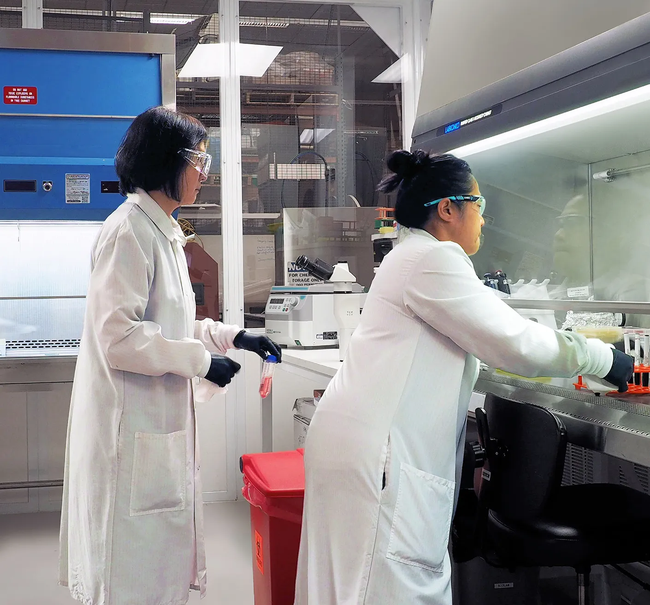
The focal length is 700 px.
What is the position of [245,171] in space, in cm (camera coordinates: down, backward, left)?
(-73, -395, 45)

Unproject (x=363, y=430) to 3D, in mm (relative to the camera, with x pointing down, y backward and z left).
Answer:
(274, -1515, -84)

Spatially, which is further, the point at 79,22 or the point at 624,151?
the point at 79,22

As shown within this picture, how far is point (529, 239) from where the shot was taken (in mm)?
2330

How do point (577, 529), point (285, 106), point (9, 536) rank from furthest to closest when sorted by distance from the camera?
point (285, 106) → point (9, 536) → point (577, 529)

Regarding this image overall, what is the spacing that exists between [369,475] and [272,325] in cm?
200

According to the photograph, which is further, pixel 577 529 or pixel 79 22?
pixel 79 22

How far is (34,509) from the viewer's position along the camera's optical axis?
3732 millimetres

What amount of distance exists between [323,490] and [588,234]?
1.26 m

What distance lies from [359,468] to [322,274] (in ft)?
5.49

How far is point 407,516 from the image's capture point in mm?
1481

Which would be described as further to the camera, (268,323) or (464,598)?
(268,323)

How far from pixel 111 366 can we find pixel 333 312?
5.06ft

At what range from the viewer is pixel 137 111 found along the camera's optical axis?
3.24 meters

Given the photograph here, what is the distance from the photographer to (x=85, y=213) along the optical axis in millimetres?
3188

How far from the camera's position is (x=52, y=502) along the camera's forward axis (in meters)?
3.75

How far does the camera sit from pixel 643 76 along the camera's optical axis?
1.45m

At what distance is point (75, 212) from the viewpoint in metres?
3.18

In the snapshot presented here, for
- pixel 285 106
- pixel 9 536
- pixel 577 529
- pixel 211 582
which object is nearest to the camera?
pixel 577 529

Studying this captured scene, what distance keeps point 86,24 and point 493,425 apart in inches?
129

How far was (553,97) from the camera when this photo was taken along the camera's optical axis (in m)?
1.72

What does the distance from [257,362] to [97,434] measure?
2.24 meters

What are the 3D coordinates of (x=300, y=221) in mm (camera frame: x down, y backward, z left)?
(-459, -3994, 140)
